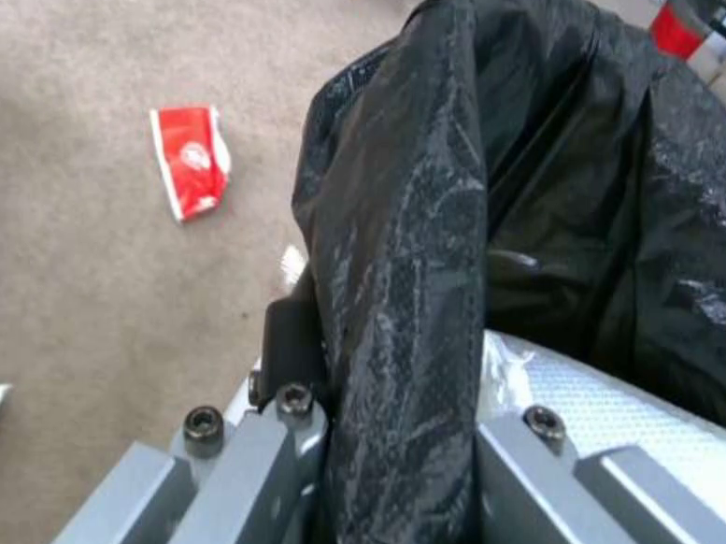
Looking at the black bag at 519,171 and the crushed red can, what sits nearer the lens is the black bag.
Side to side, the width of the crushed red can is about 10.1 centimeters.
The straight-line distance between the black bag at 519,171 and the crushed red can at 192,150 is 57.4 centimeters.
